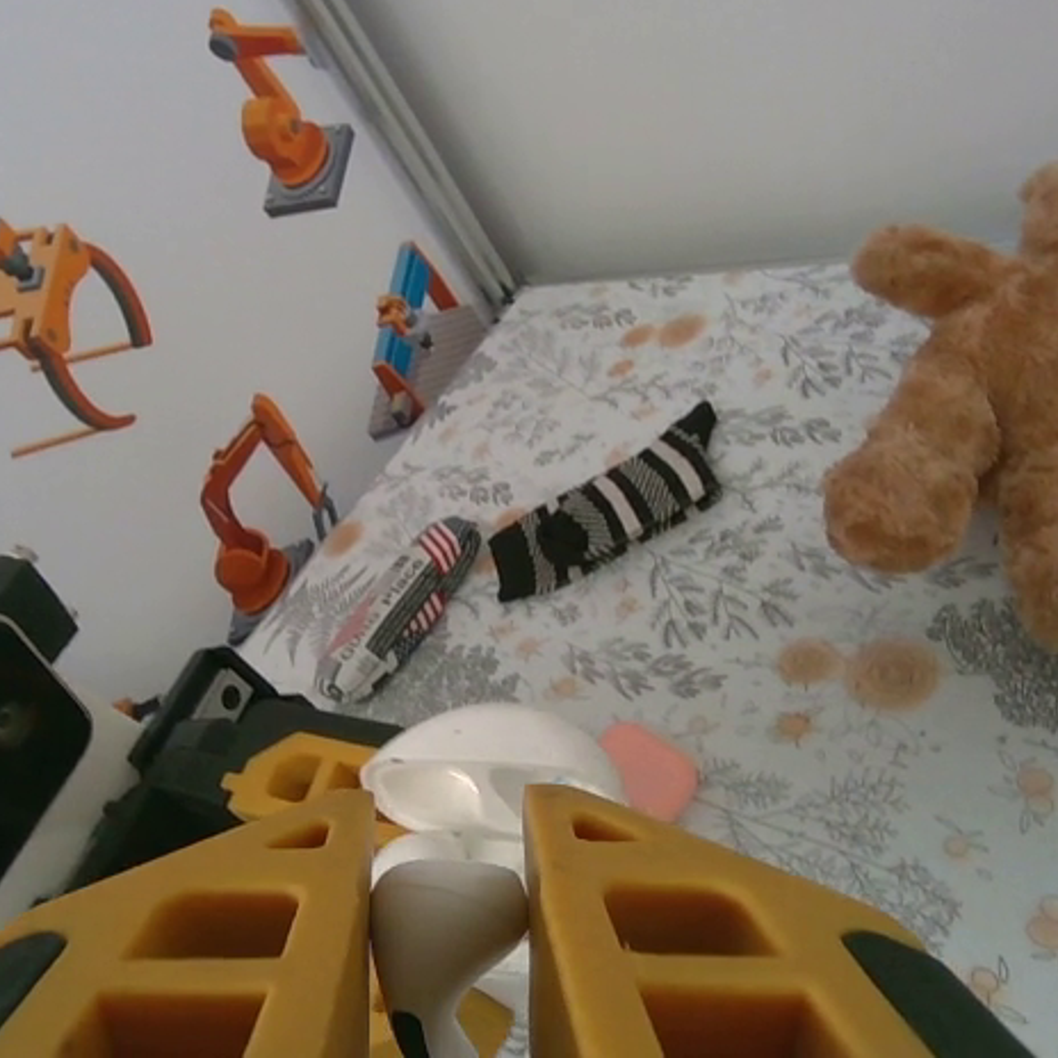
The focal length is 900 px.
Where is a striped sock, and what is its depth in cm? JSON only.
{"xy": [641, 498], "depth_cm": 59.3}
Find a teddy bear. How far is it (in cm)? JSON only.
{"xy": [1027, 395], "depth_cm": 41.6}
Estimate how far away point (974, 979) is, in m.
0.34
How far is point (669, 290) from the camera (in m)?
0.77
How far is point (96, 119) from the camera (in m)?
0.70
